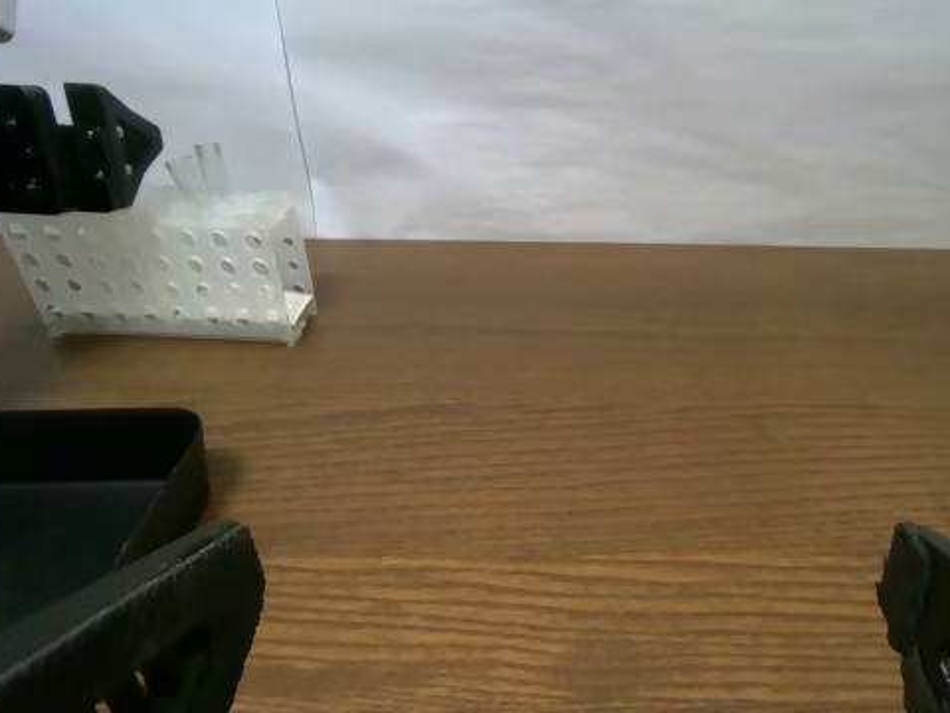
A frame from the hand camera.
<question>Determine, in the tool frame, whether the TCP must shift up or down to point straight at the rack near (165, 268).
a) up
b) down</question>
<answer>b</answer>
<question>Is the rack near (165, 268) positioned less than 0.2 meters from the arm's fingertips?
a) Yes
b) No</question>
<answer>b</answer>
